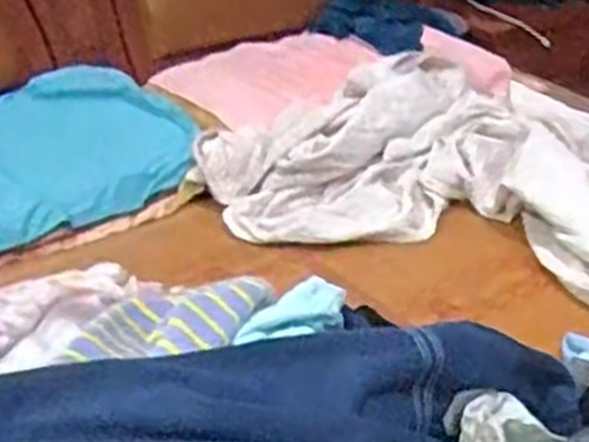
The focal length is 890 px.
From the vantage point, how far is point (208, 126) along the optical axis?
1624mm

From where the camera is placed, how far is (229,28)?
1.99 metres

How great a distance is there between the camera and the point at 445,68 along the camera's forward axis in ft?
5.99

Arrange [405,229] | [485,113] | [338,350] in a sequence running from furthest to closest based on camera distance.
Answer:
[485,113]
[405,229]
[338,350]

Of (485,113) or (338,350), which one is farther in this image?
(485,113)

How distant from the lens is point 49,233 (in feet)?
4.88

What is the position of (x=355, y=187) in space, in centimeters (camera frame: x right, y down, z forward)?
(10.3, -5.3, 150.5)

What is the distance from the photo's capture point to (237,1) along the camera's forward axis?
2007 millimetres

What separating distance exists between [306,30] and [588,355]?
45.66 inches

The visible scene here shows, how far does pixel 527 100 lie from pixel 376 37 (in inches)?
18.83

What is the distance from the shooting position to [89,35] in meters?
1.86

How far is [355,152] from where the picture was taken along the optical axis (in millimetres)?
1511

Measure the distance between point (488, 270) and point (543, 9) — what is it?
120.7cm

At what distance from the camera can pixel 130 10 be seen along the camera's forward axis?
1.89m

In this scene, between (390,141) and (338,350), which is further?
(390,141)

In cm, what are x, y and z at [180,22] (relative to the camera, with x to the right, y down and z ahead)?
(-21.6, -38.7, 193.1)

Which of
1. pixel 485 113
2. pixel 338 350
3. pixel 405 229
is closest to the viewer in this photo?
pixel 338 350

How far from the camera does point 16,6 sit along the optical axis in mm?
1816

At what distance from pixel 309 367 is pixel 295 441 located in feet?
0.26

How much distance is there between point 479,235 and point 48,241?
671mm

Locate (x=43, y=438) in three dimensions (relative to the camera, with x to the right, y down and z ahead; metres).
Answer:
(-0.172, 0.153, 0.649)

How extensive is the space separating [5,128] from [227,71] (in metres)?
0.47
